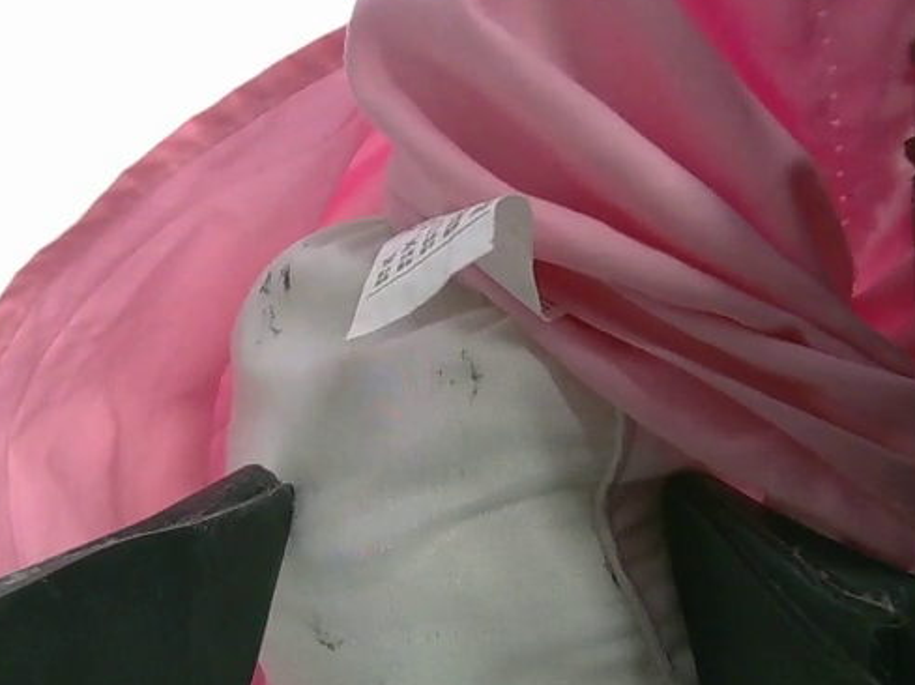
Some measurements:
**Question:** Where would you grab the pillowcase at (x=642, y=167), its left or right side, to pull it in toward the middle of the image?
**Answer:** left

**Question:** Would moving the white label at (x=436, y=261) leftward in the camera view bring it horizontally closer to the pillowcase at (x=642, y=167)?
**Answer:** no

